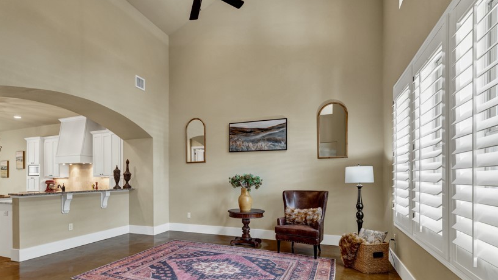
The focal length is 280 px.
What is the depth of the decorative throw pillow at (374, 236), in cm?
389.5
